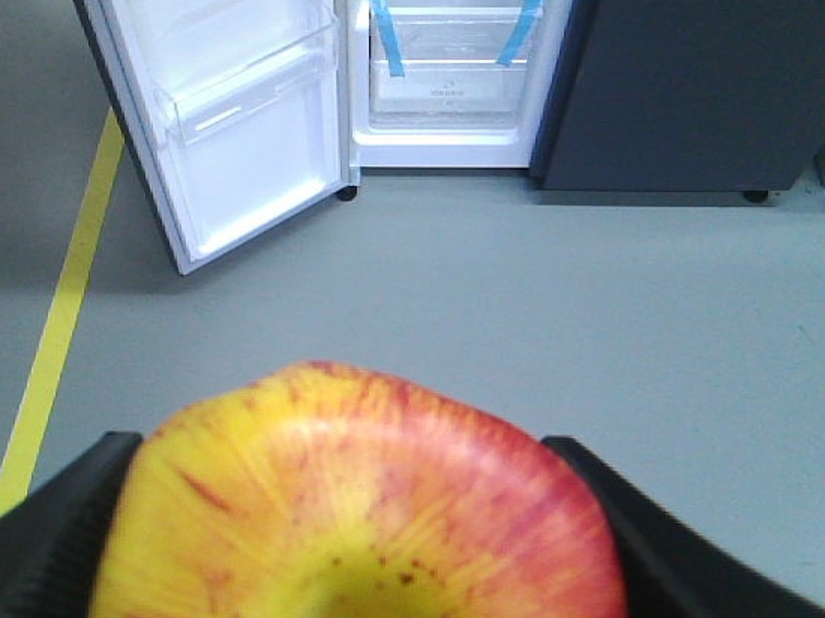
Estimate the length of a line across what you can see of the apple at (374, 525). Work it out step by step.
Physical size ~ 6.1 cm
Opposite edges: (113, 525), (606, 525)
Size in pixels = 606 - 113 = 493 px
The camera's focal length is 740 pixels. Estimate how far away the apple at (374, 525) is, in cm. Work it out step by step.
Distance from the camera = focal length * physical size / size in pixels = 740 * 6.1 / 493 = 9.2 cm
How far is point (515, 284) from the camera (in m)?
1.396
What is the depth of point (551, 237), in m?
1.457
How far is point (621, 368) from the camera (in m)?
1.293
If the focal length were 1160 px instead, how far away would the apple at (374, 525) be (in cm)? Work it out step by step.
Distance from the camera = focal length * physical size / size in pixels = 1160 * 6.1 / 493 = 14.4 cm
